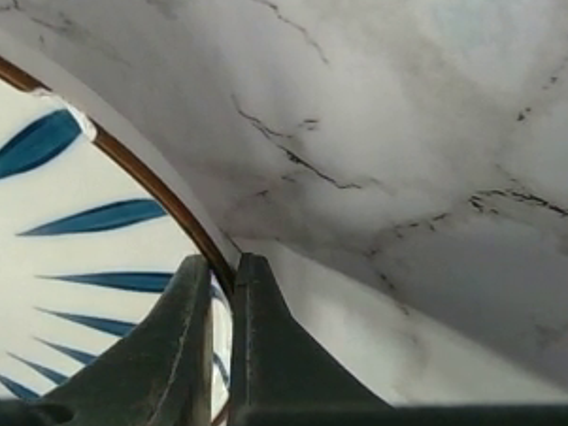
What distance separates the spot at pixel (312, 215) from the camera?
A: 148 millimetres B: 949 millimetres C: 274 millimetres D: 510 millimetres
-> A
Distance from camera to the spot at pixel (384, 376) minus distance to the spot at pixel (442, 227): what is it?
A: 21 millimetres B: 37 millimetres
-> B
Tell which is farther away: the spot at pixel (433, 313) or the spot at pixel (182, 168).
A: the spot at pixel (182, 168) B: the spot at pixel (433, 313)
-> A
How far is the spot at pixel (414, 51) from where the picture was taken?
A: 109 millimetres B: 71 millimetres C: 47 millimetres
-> A
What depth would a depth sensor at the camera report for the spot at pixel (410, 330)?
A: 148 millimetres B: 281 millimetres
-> A
